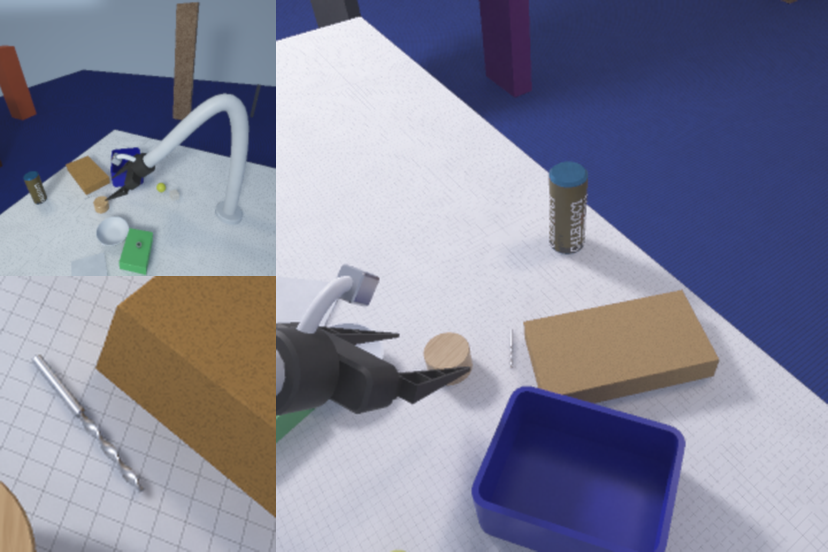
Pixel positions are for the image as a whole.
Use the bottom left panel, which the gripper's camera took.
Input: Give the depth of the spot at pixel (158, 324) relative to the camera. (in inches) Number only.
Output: 9.9
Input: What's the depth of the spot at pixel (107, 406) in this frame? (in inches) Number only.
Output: 10.8
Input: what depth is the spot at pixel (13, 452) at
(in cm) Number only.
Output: 25.5
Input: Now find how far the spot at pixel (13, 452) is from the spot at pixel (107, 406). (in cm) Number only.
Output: 3.8
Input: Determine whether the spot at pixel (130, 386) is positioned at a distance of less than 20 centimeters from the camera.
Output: No
